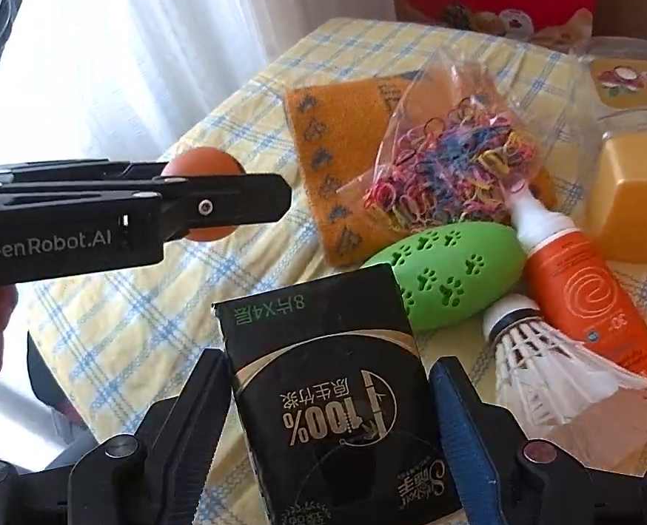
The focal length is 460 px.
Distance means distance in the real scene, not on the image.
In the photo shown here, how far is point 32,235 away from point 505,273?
16.8 cm

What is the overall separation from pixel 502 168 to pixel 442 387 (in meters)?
0.133

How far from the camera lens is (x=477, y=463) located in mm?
81

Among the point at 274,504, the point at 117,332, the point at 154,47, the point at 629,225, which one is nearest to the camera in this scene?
the point at 274,504

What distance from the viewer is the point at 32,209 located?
0.092 metres

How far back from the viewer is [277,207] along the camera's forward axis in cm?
16.7

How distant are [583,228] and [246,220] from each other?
174 millimetres

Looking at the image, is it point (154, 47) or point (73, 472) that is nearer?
point (73, 472)

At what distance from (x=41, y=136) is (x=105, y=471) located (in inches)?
19.89

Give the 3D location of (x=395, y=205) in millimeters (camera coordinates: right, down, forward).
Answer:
(35, -28, 217)

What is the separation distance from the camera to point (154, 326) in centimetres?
23.7

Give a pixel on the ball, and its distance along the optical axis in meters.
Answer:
(201, 160), 0.168 meters

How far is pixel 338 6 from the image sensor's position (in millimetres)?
515

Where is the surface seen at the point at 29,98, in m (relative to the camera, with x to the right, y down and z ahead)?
(-0.327, -0.177, 0.404)

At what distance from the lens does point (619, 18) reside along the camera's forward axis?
20.24 inches

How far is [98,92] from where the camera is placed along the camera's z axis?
458mm

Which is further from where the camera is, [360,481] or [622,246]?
[622,246]

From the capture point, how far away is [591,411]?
0.118 meters

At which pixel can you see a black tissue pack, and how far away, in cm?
(342, 418), 10.8 cm
